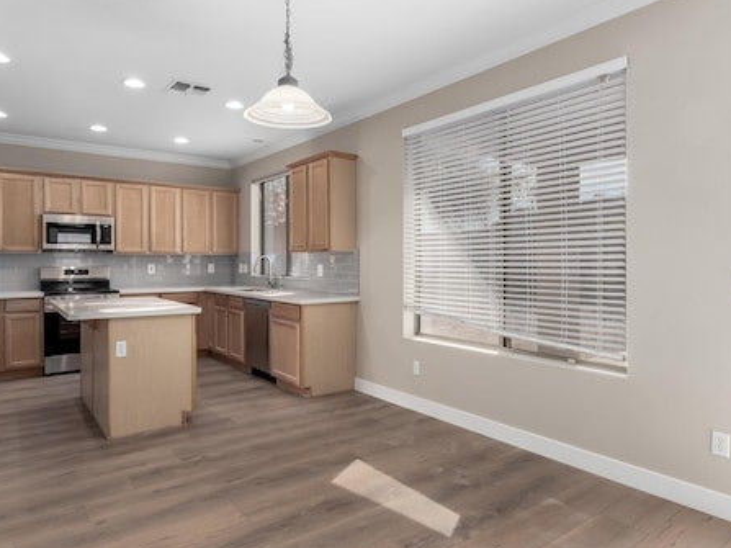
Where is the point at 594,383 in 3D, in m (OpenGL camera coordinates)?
(1.34, -0.64, -3.13)

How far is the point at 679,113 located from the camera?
2737 mm

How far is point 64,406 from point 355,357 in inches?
103

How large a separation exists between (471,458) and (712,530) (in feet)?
4.05

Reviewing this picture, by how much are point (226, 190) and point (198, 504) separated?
503 centimetres

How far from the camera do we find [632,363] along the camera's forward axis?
2.97 m

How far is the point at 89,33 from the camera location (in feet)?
10.5

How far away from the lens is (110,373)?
11.6 ft

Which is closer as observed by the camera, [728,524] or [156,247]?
[728,524]

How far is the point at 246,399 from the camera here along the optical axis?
15.0 ft

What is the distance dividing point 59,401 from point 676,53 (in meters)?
5.18

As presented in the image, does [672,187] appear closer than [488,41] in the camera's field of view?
Yes

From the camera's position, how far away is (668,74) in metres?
2.78

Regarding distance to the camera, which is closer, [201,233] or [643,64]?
[643,64]

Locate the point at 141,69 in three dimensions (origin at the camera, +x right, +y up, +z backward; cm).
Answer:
(-174, 158, -383)

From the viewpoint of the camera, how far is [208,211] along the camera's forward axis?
6824 millimetres

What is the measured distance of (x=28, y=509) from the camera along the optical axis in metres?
2.51

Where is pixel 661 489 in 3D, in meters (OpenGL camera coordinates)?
(1.55, -1.14, -2.83)

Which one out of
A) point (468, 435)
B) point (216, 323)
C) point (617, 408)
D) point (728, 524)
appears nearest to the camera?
point (728, 524)

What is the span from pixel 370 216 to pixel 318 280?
3.83ft

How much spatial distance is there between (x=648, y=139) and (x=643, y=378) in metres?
1.30

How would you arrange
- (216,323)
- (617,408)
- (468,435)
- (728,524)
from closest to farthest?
1. (728,524)
2. (617,408)
3. (468,435)
4. (216,323)

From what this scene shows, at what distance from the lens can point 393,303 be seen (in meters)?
4.56
